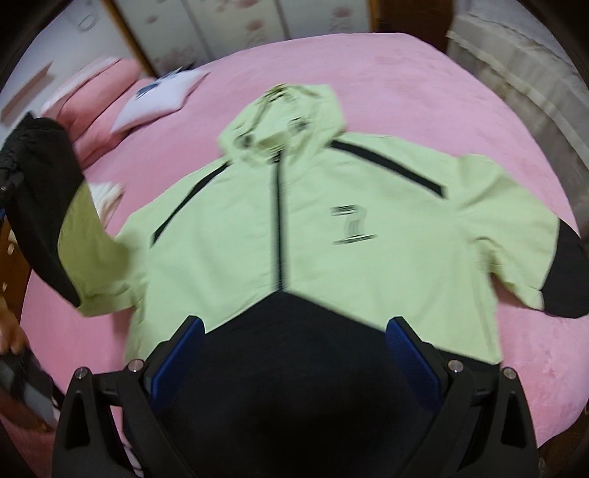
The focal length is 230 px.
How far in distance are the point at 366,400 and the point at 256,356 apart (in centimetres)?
13.1

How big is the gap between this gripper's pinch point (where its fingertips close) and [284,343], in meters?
0.123

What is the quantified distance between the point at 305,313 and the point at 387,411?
0.145 m

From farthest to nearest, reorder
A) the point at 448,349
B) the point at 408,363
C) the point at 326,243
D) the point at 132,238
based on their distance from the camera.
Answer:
the point at 132,238 → the point at 326,243 → the point at 448,349 → the point at 408,363

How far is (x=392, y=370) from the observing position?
19.5cm

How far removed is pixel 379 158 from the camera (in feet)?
1.014

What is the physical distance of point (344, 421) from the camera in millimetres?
182

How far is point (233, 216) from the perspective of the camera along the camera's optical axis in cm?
31.6

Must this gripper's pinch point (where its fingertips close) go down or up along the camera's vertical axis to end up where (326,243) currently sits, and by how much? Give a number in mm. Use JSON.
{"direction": "up", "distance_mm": 48}

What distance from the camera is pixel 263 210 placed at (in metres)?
0.311

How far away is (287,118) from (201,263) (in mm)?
319

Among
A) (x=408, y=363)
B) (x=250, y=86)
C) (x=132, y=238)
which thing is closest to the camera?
(x=408, y=363)

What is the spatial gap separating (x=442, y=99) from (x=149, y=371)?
668 millimetres

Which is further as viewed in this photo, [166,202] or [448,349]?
[166,202]

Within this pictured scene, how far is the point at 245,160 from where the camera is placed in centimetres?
36.8

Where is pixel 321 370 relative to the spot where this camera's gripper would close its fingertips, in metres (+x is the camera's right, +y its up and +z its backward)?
(0.027, -0.087, -0.083)

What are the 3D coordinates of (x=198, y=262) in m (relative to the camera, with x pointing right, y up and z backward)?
(-0.135, -0.014, -0.296)

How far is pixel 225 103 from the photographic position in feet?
1.857

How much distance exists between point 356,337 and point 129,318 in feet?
1.163

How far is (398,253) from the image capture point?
24.5 centimetres

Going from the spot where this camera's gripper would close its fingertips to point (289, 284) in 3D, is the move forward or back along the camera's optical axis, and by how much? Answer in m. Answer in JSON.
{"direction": "forward", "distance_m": 0.130}

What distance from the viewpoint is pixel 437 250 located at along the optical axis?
230mm

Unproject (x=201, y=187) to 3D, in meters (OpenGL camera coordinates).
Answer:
(-0.166, 0.115, -0.363)

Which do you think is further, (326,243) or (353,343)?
(326,243)

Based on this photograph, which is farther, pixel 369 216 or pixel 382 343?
pixel 369 216

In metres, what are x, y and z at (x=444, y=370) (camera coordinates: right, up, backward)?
(0.057, -0.045, -0.063)

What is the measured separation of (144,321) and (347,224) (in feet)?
1.071
